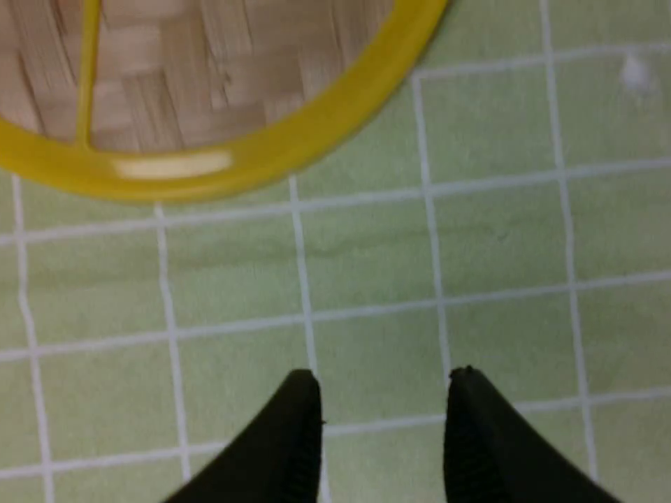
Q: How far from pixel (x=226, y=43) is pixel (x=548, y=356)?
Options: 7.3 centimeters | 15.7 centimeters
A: 15.7 centimeters
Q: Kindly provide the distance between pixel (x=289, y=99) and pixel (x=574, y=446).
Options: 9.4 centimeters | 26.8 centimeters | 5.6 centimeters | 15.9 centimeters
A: 15.9 centimeters
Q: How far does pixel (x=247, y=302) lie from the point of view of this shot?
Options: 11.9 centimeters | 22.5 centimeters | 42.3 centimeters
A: 22.5 centimeters
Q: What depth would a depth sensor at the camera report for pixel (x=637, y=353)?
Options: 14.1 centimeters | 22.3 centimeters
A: 22.3 centimeters
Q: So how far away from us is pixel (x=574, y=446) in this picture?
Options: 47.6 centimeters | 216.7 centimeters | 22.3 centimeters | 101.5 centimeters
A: 22.3 centimeters
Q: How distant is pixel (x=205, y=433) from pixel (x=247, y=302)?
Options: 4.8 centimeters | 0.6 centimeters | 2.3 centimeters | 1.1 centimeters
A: 4.8 centimeters
